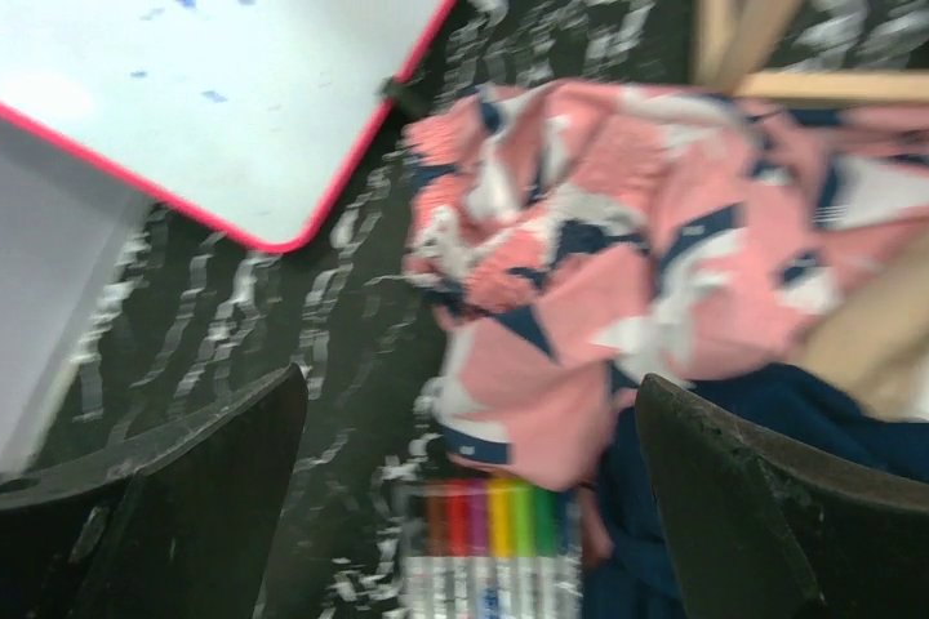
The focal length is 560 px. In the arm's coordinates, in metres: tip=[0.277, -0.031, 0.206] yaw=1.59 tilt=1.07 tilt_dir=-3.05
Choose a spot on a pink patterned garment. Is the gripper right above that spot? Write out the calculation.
Pink patterned garment: pixel (654, 222)
Where the gripper would land: (503, 402)
Error right in the picture ≈ 0.077 m
Error up in the picture ≈ 0.087 m
Picture right, in the arm's axes = (cos(yaw), sin(yaw)) = (cos(1.59), sin(1.59)) = (-0.019, 1.000)
Picture up, in the arm's axes = (-sin(yaw), cos(yaw)) = (-1.000, -0.019)
Move = error right · picture right + error up · picture up = 0.077 · (-0.019, 1.000) + 0.087 · (-1.000, -0.019) = (-0.088, 0.075) m
Target = tip + move = (0.277, -0.031) + (-0.088, 0.075) = (0.189, 0.044) m
Distance to move = √((-0.088)² + 0.075²) = 0.116 m
Lined up (within 0.02 m)? 0.116 ≥ 0.02, so no
